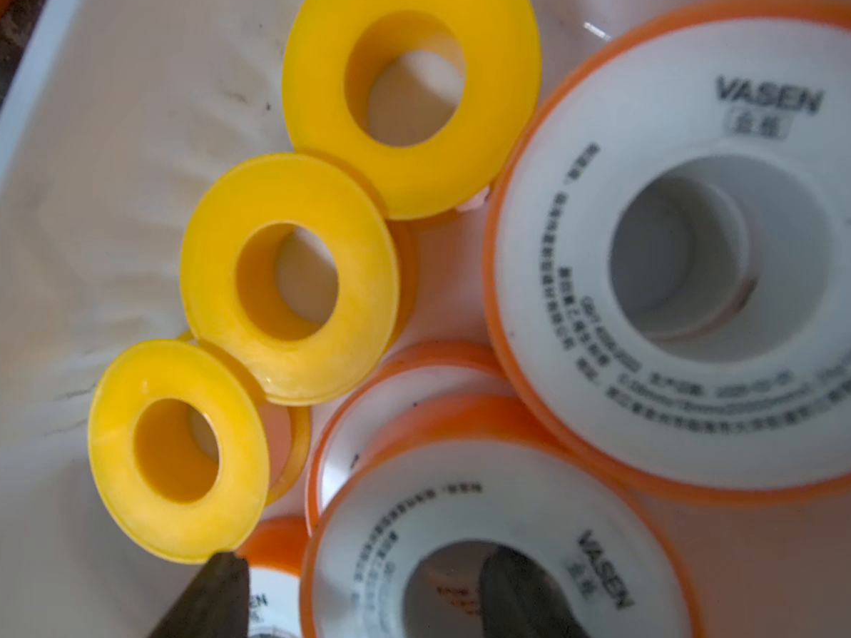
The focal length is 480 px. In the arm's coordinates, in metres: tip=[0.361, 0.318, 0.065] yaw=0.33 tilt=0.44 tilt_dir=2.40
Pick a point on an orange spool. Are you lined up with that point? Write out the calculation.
Orange spool: pixel (421, 521)
Where the gripper would land: (367, 573)
Error right in the image ≈ 0.010 m
Error up in the image ≈ 0.011 m
Image right, in the arm's axes = (cos(yaw), sin(yaw)) = (cos(0.33), sin(0.33)) = (0.946, 0.324)
Image up, in the arm's axes = (-sin(yaw), cos(yaw)) = (-0.324, 0.946)
Move = error right · image right + error up · image up = 0.010 · (0.946, 0.324) + 0.011 · (-0.324, 0.946) = (0.006, 0.014) m
Goal = tip + move = (0.361, 0.318) + (0.006, 0.014) = (0.367, 0.332) m
Distance to move = √(0.006² + 0.014²) = 0.015 m
Lined up (within 0.02 m)? 0.015 < 0.02, so yes
